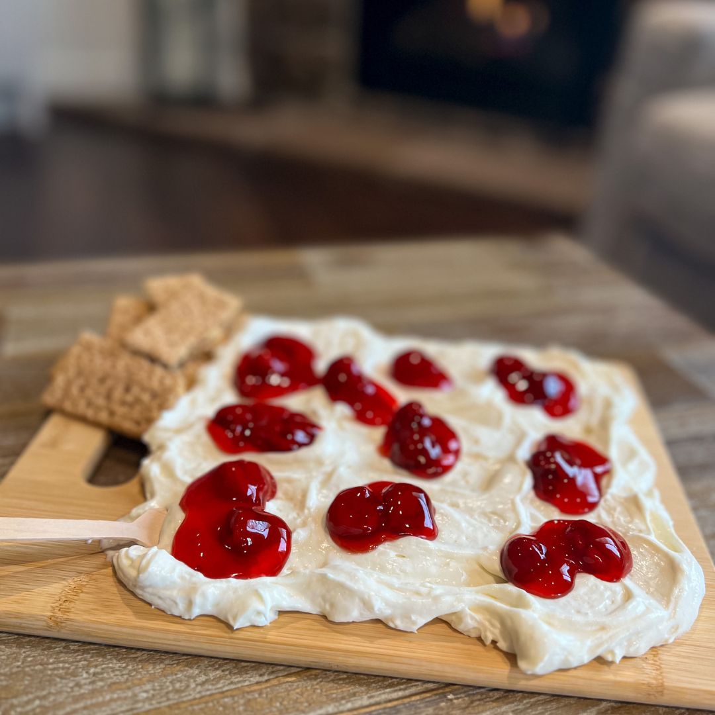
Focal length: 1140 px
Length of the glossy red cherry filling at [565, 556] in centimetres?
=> approximately 5.1 cm
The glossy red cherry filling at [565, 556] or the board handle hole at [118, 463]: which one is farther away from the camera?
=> the board handle hole
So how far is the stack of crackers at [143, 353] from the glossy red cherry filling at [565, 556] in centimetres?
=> approximately 23.5 cm
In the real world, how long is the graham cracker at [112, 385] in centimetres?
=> approximately 6.1 cm
